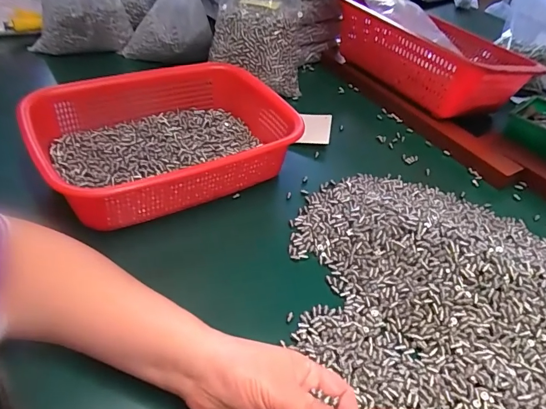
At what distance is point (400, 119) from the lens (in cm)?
67.8

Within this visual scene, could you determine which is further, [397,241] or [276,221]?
[276,221]

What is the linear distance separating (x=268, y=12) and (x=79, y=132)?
1.116ft

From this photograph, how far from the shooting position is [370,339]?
37.3cm

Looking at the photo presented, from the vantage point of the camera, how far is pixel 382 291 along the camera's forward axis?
1.344ft

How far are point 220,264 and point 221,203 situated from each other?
90 millimetres

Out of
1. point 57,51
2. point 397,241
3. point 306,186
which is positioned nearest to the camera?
point 397,241

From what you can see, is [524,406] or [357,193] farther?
[357,193]

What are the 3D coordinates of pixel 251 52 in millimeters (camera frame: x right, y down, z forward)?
(-34, -236, 655)

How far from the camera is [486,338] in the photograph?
0.38m

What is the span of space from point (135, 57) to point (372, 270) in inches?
23.37

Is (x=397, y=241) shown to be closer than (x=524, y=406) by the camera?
No

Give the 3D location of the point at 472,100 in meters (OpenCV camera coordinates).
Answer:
(0.296, -0.154, 0.626)

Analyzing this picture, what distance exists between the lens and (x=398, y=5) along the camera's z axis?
0.81 m

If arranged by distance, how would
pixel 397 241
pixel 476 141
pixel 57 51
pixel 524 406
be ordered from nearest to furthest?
pixel 524 406 → pixel 397 241 → pixel 476 141 → pixel 57 51

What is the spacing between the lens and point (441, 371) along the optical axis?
358mm

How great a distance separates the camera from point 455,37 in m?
0.78

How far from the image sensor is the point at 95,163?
1.648 ft

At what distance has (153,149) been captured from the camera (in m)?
0.53

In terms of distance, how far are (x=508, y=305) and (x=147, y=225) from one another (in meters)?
0.37

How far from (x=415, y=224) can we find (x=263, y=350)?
226mm

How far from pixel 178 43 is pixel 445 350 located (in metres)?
0.62

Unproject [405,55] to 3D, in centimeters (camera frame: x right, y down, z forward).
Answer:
(20.8, -23.4, 66.2)
